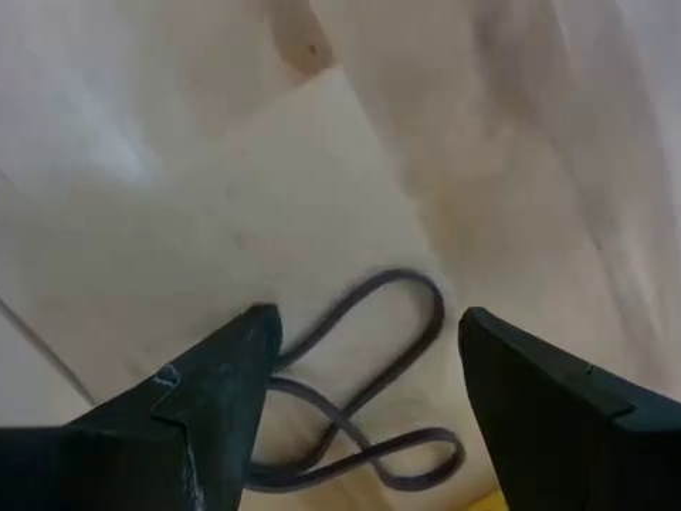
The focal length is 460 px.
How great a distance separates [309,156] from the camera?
9.6 centimetres

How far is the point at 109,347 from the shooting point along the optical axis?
0.102 m

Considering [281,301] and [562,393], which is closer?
[562,393]

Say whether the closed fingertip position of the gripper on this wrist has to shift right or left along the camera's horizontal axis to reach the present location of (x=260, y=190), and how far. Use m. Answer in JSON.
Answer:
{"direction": "left", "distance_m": 0.025}

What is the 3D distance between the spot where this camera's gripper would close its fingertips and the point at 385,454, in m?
0.039

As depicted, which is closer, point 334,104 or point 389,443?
point 334,104

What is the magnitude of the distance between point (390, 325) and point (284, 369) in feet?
0.091

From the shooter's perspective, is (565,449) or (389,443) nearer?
(565,449)

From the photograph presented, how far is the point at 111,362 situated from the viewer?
0.104m

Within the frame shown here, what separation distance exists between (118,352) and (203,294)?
0.024 m

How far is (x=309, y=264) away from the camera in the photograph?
10.4 centimetres

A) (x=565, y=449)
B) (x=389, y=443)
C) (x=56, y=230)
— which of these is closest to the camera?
(x=565, y=449)

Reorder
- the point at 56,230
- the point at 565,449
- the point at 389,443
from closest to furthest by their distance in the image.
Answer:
1. the point at 565,449
2. the point at 56,230
3. the point at 389,443

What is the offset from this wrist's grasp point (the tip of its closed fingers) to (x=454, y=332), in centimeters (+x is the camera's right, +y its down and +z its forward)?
(2.0, 0.2, 0.7)

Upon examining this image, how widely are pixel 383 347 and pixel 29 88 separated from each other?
92mm

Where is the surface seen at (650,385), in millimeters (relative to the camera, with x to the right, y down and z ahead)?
(89, 37, 134)

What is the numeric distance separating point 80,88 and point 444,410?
0.113 metres

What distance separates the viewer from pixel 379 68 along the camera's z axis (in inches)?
3.64

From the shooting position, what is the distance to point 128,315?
0.330 ft

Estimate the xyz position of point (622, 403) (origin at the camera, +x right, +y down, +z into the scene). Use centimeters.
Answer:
(3.9, 2.1, 6.5)

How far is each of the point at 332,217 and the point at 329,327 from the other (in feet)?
0.086

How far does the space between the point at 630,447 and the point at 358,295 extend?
2.43 inches

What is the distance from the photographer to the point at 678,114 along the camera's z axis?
0.351ft

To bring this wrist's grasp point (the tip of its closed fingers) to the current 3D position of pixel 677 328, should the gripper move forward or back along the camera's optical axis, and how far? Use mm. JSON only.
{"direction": "forward", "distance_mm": 19}

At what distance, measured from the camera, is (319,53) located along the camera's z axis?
8.9cm

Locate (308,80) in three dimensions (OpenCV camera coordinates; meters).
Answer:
(-0.006, -0.035, 0.091)

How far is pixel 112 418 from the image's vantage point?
58 mm
